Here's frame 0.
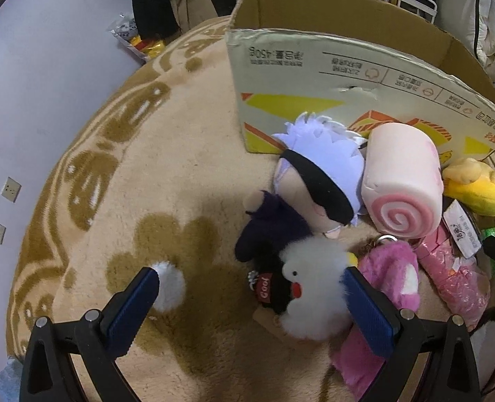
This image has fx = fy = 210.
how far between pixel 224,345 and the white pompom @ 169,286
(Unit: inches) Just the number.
2.2
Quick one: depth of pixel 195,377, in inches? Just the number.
4.2
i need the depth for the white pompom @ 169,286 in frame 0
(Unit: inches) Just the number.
5.4
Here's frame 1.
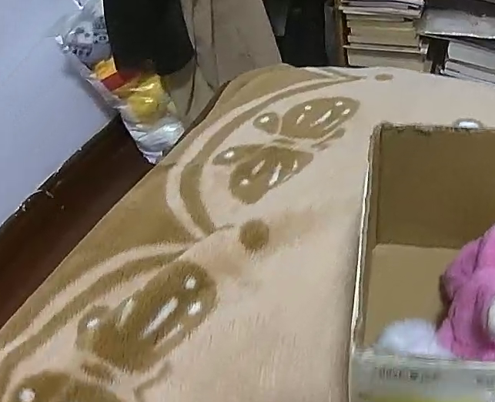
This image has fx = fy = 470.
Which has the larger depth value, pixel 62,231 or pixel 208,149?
pixel 62,231
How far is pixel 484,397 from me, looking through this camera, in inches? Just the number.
6.7
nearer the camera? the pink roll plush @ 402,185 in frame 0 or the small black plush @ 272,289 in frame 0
pink roll plush
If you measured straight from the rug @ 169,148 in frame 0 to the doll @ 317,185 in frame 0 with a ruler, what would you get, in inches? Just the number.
5.6
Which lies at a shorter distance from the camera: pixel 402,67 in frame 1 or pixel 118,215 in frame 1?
pixel 118,215 in frame 1
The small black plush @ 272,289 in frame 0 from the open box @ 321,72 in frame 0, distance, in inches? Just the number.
4.7
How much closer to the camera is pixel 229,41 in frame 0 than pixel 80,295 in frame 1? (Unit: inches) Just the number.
11.6
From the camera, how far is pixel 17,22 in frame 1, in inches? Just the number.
38.5
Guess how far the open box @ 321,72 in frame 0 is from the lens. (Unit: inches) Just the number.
3.5
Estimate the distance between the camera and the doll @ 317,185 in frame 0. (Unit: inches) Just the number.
4.6
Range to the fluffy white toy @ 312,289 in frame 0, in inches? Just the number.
3.8
